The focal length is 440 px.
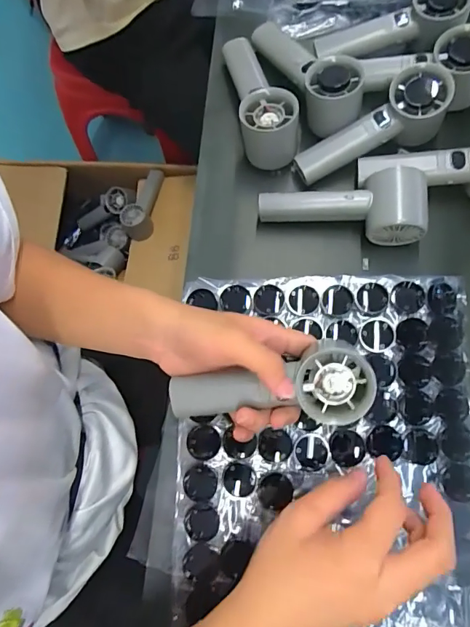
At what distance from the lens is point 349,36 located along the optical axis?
1.554 ft

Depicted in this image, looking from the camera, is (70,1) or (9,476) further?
(70,1)

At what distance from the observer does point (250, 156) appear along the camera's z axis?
0.443m

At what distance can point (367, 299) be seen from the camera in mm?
399

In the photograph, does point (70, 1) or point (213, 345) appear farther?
point (70, 1)

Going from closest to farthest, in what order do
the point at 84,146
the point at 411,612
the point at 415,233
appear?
the point at 411,612 → the point at 415,233 → the point at 84,146

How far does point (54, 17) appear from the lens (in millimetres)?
751

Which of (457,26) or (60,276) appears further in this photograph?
(457,26)

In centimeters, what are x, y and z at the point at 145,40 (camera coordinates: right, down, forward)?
(-15.3, -47.0, 74.9)

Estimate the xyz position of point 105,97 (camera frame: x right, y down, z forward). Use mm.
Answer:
(-268, -448, 903)

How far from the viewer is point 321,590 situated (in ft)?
0.869

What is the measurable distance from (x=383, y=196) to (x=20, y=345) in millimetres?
334

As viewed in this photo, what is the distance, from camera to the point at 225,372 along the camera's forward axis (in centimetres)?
34.7

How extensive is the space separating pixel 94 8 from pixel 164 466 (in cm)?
71.5

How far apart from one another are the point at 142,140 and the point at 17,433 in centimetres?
105.2

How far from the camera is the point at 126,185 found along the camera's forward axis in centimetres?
100.5

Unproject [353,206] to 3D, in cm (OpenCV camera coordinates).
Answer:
(11.3, -10.2, 41.4)

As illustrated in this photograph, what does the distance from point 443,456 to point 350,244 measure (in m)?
0.219

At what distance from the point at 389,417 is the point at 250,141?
0.288 m

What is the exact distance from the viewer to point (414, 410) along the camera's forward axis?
1.253 ft

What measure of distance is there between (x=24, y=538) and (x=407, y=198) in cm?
42.0

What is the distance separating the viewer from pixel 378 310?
1.296ft

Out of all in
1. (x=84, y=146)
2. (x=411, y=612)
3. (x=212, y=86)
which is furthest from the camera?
(x=84, y=146)
